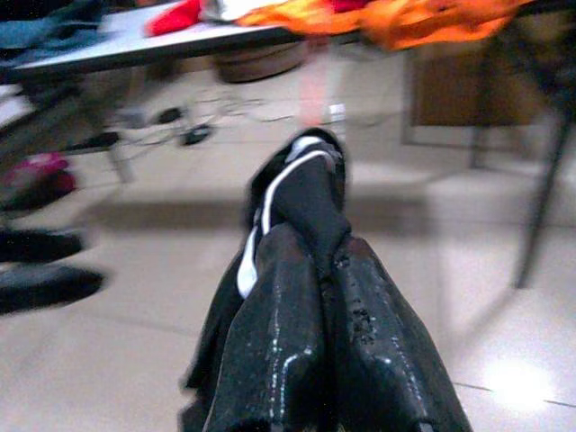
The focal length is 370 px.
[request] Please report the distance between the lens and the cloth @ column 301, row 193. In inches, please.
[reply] 4 in
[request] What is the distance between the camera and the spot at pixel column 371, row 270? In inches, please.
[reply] 3 in
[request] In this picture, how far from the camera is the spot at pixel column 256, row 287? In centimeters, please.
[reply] 7 cm
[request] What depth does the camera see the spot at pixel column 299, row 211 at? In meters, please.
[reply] 0.10 m
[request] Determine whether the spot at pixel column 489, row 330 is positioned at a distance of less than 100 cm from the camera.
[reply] yes
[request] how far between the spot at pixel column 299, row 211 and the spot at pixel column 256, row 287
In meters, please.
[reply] 0.04 m
